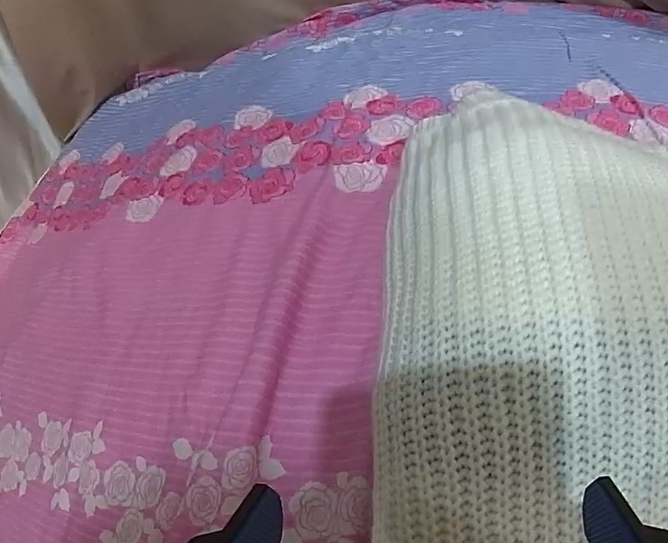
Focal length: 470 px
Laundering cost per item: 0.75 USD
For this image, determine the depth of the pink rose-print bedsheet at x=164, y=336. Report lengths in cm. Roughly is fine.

28

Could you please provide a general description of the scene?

A white ribbed knit item lies on a pink and blue fabric decorated with bands of roses. Beige and pale fabric is visible toward the upper left, and two dark gripper tips appear at the bottom edge of the photo.

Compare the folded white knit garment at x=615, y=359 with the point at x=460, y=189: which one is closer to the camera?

folded white knit garment at x=615, y=359

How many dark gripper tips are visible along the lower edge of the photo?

Two gripper tips.

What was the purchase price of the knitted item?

The purchase price of the knitted item cannot be determined from the photo.

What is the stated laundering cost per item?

The stated laundering cost is 0.75 USD per item.

